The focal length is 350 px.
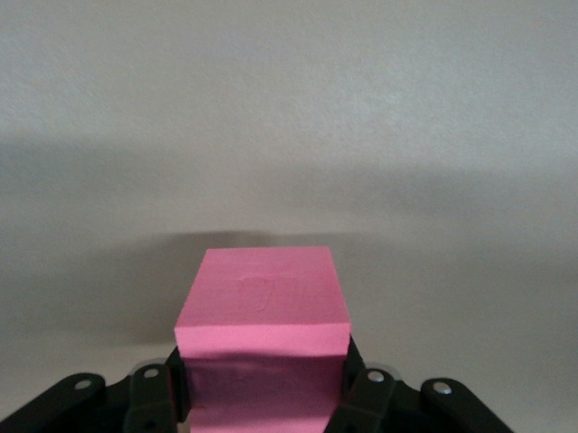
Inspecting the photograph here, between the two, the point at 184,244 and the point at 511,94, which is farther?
the point at 511,94

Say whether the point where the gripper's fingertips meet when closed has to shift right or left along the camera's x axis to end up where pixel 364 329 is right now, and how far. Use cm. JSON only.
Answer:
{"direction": "right", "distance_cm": 6.4}

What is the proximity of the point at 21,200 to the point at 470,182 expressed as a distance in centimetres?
28.4

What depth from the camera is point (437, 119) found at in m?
0.232

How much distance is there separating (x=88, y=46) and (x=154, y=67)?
0.110 ft

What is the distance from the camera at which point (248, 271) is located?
14.9cm

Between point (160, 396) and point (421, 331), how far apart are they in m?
0.223

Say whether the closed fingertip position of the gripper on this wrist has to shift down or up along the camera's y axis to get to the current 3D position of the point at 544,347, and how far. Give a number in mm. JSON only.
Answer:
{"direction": "down", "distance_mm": 49}

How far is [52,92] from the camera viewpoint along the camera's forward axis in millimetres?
184

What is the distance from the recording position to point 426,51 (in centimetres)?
22.0

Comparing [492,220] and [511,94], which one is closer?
[511,94]

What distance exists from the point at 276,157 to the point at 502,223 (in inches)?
7.06

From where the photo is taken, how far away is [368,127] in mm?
224

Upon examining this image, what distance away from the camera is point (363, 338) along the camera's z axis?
0.857 feet

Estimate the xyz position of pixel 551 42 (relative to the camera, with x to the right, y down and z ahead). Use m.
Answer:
(0.176, -0.121, 0.236)

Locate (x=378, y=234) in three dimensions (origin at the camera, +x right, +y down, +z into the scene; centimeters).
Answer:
(6.0, 1.0, 24.3)

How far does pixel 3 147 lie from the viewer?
0.185 metres

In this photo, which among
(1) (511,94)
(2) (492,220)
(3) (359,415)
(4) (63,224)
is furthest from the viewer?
(2) (492,220)

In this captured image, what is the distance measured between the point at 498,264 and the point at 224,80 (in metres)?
0.240

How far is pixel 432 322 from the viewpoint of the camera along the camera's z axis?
270 millimetres

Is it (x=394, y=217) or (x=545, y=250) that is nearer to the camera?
(x=394, y=217)

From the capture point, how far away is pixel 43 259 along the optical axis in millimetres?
202

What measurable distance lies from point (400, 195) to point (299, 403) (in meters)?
0.157

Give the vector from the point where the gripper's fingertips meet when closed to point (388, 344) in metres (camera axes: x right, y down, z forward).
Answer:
(0.085, 0.033, 0.103)

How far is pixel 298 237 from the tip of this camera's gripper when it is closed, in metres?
0.085

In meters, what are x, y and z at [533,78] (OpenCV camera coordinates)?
(0.167, -0.098, 0.239)

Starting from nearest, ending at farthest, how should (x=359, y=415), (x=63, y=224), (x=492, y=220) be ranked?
(x=359, y=415)
(x=63, y=224)
(x=492, y=220)
